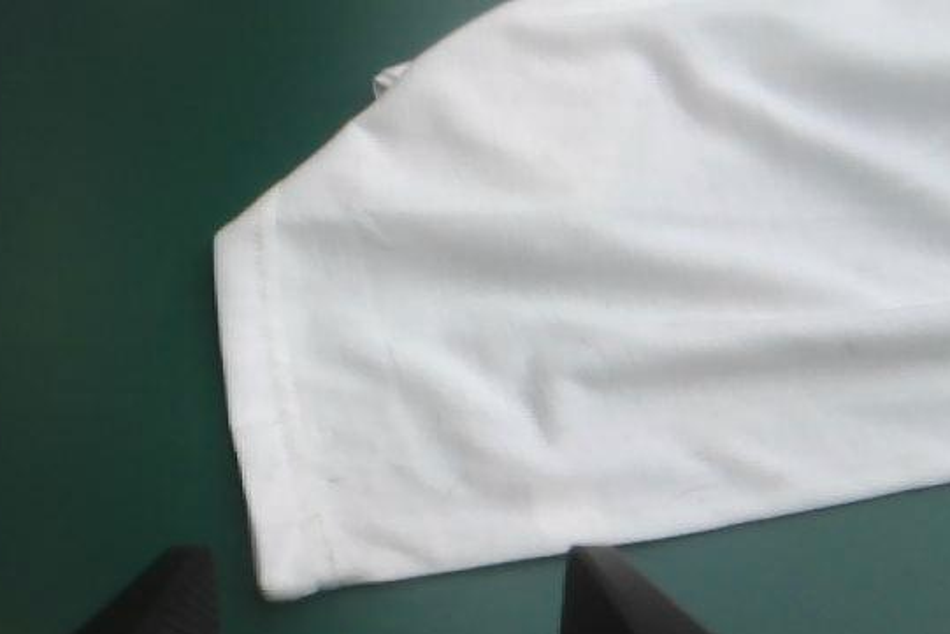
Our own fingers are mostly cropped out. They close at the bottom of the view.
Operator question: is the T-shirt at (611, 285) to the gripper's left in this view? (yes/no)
no
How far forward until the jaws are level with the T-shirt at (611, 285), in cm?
17.7 cm
